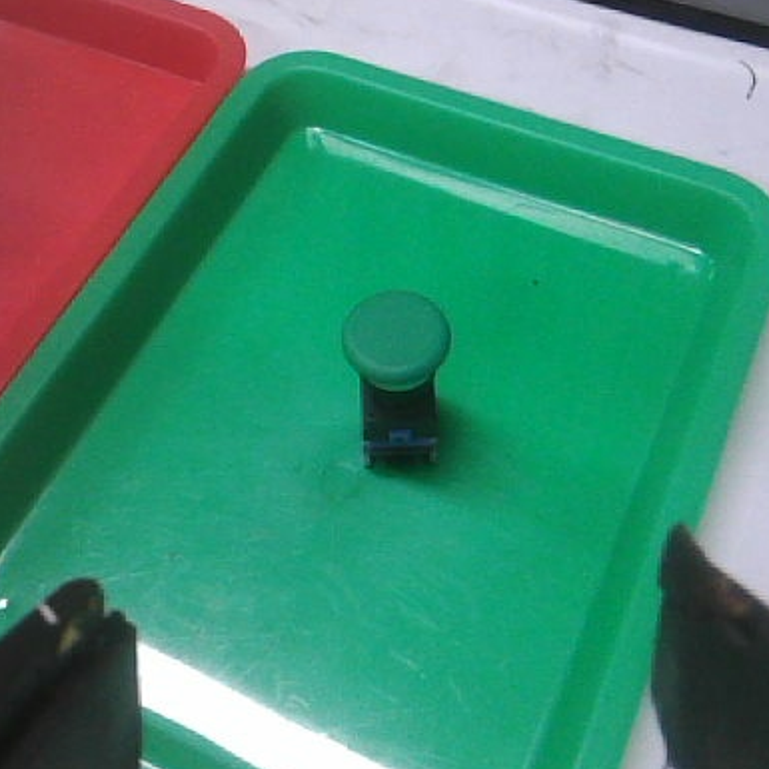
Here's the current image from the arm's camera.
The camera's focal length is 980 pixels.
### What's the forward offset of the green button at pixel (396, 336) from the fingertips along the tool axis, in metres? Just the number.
0.222

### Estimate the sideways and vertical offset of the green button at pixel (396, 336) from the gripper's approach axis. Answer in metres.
0.005 to the right and 0.035 down

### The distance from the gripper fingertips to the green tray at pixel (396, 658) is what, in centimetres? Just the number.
25.0

